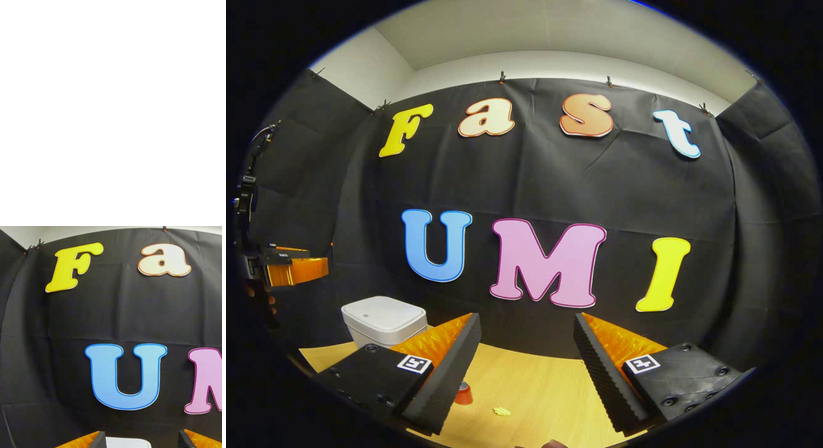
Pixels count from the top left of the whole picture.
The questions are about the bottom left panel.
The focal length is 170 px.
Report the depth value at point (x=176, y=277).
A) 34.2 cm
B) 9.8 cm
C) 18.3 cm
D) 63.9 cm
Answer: D
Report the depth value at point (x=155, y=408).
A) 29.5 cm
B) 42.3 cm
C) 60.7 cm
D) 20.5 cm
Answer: C
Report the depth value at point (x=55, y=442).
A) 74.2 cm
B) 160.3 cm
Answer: A
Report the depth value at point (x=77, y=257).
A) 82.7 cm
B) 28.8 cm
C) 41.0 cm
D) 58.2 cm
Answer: A
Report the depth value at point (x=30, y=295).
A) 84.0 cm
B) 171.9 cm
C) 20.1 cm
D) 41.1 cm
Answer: A
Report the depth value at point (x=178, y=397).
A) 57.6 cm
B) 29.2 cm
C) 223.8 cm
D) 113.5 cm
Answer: A
